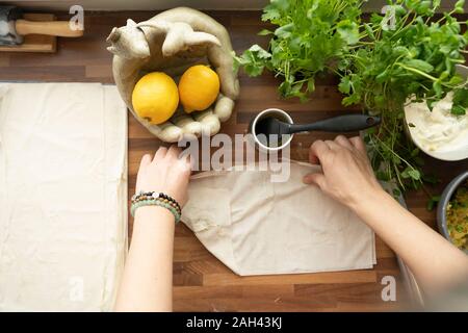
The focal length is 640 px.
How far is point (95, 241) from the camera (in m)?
0.952
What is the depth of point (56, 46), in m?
0.974
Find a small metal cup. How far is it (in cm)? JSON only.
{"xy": [277, 116], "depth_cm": 93.1}
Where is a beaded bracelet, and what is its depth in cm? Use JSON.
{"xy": [156, 202], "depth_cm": 89.4}
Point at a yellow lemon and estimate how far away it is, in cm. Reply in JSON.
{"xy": [155, 97], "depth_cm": 84.3}
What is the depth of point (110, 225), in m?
0.954
